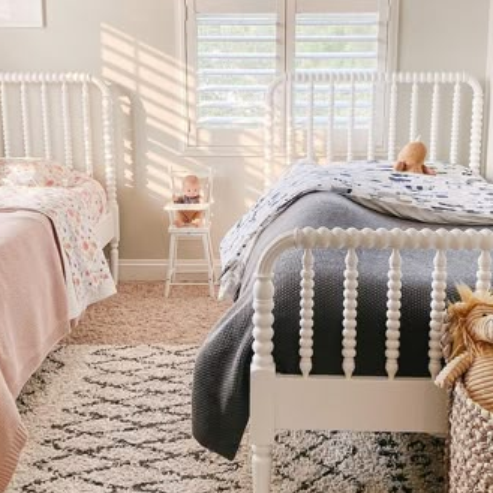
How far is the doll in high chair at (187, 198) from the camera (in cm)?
379.1
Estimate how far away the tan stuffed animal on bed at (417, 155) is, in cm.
315.6
